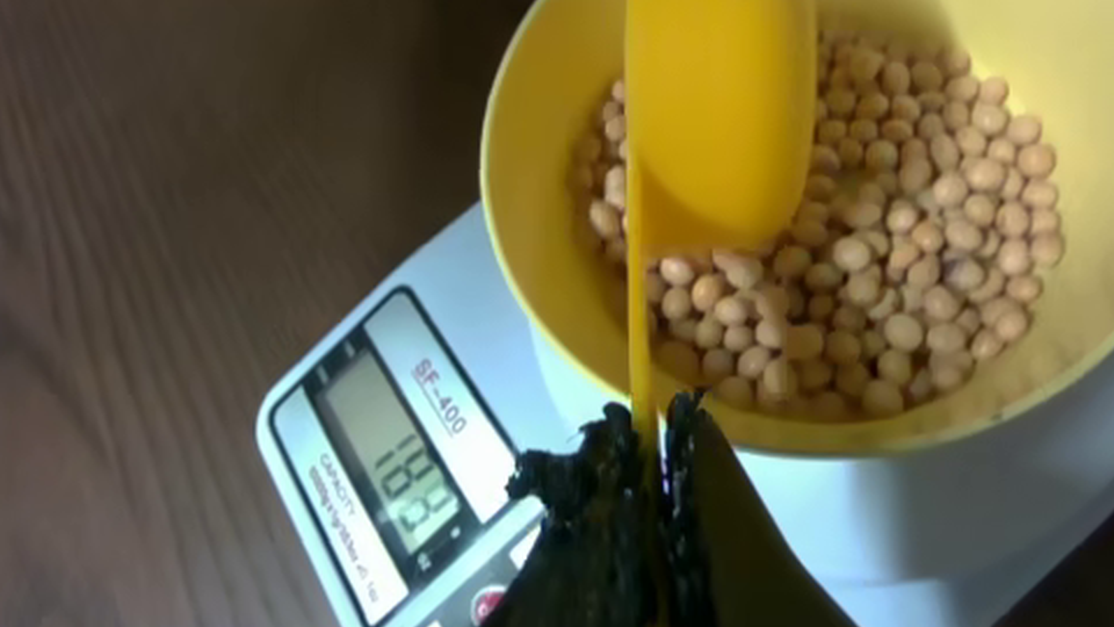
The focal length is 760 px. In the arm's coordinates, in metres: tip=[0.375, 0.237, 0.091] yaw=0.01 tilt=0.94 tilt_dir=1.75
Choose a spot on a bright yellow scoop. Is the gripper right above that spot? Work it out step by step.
Bright yellow scoop: at (709, 77)
Spot straight below the gripper: (720, 548)
Offset right in the picture ≈ 0.014 m
Offset up in the picture ≈ 0.056 m
Picture right, in the arm's axes = (cos(yaw), sin(yaw)) = (cos(0.01), sin(0.01)) = (1.000, 0.010)
Picture up, in the arm's axes = (-sin(yaw), cos(yaw)) = (-0.010, 1.000)
Move = offset right × picture right + offset up × picture up = 0.014 × (1.000, 0.010) + 0.056 × (-0.010, 1.000) = (0.013, 0.056) m
Target = tip + move = (0.375, 0.237) + (0.013, 0.056) = (0.388, 0.293) m
Distance to move = √(0.013² + 0.056²) = 0.057 m
Lined up (within 0.02 m)? 0.057 ≥ 0.02, so no
